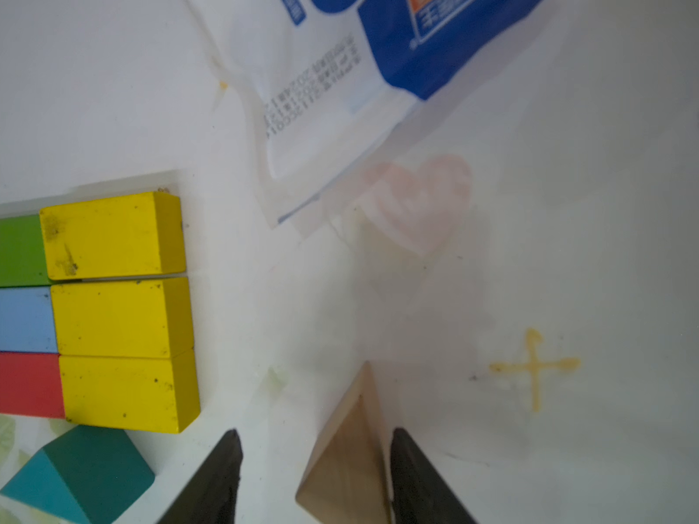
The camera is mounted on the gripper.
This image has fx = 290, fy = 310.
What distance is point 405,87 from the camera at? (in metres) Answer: 0.087 m
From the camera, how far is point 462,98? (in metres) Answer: 0.104 m
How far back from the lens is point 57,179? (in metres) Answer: 0.128 m
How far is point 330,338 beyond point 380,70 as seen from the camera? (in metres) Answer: 0.030 m
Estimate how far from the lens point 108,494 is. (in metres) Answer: 0.113 m
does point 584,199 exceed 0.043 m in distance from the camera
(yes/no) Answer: Yes
